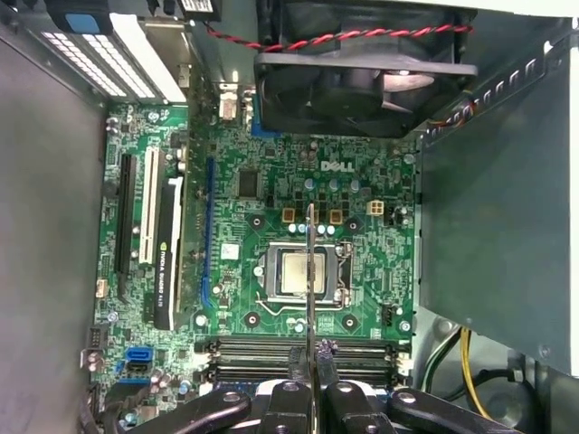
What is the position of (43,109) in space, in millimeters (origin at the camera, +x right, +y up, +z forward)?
(-145, 67, 210)

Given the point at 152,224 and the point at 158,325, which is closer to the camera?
the point at 158,325

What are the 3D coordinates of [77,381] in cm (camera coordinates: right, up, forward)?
(-15.0, -11.3, 25.2)

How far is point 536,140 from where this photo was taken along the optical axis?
164mm

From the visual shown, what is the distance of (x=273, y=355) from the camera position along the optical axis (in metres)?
0.271

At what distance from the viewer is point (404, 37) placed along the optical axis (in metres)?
0.141

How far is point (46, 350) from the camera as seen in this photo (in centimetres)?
22.0

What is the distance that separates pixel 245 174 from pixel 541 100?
7.52 inches

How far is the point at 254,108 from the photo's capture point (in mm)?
248

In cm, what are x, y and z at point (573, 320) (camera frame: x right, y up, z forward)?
(11.3, -3.9, 14.1)

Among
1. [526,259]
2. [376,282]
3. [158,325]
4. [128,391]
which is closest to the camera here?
[526,259]

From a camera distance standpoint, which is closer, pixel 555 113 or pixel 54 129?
pixel 555 113

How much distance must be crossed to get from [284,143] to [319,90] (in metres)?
0.108

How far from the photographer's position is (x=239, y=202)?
0.279 meters

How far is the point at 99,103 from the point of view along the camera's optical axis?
0.269 m

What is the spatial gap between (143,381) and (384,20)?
10.69 inches

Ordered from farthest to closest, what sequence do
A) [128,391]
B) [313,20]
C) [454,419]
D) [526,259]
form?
1. [128,391]
2. [526,259]
3. [313,20]
4. [454,419]

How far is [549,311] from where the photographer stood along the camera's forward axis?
152 mm

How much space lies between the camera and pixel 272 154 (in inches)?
11.03

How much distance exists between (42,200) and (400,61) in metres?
0.210

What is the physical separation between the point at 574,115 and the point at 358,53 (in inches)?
3.64

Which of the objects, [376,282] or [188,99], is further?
[376,282]

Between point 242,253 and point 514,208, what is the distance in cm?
18.1
